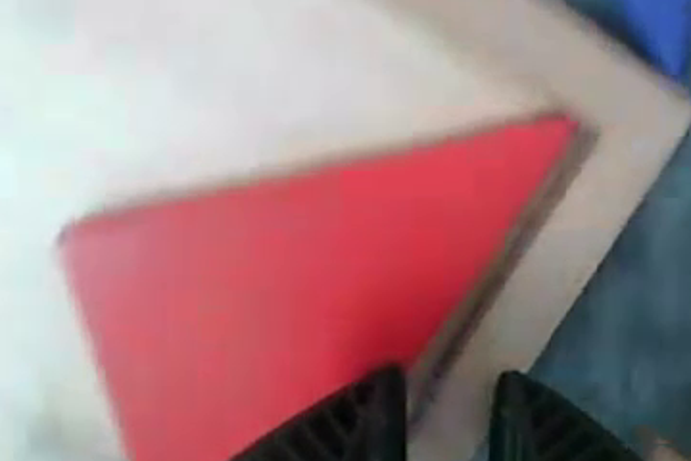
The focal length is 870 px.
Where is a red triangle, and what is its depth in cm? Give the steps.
Pixel: (237, 302)
Endpoints: (104, 372), (505, 239)
Size in pixels = √((505 - 104)² + (372 - 239)²) = 422 px
Physical size ≈ 6.0 cm
Depth = focal length · physical size / size in pixels = 870 · 6.0 / 422 = 12.4 cm
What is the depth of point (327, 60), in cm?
11.4
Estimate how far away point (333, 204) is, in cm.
11.9
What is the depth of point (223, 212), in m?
0.12
